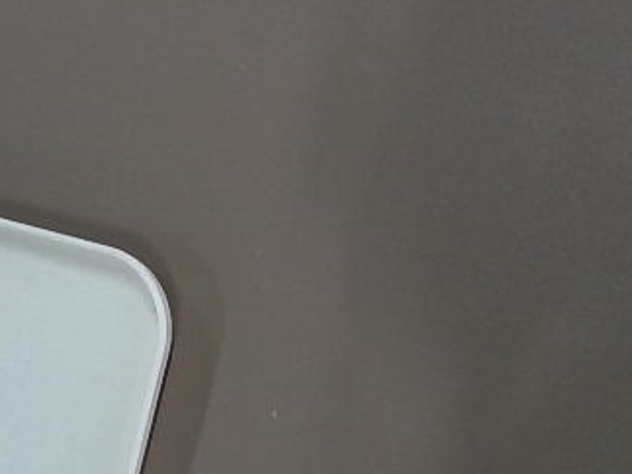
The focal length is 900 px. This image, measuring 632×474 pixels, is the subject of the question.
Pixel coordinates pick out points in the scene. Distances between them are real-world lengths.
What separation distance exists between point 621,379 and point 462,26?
0.137 m

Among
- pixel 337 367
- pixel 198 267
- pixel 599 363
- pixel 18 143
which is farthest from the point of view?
pixel 18 143

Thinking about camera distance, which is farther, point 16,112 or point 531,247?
point 16,112

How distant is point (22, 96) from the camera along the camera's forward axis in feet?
1.308

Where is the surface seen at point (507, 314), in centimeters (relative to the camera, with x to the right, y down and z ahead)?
(6.7, 2.7, 31.8)

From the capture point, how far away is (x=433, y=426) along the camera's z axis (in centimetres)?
32.2

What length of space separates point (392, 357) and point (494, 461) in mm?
51

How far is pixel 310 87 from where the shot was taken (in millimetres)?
353

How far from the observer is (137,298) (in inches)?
14.38

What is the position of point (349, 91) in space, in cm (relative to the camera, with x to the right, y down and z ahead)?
(1.3, -5.5, 34.7)

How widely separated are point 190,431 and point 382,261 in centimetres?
10.2

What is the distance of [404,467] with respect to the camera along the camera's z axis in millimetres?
324

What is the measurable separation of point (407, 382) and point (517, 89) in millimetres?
112

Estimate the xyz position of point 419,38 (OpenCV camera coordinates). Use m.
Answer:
(0.038, -0.073, 0.340)

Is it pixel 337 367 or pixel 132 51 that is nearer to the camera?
pixel 337 367

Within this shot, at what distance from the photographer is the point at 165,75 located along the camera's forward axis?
1.230 ft

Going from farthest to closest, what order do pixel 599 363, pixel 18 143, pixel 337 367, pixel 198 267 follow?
pixel 18 143 → pixel 198 267 → pixel 337 367 → pixel 599 363

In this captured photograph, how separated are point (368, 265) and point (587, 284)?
0.256 ft

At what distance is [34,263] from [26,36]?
4.00 inches

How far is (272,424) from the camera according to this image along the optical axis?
34.3 cm

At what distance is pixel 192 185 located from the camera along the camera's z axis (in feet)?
1.199

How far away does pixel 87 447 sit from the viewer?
0.366 m
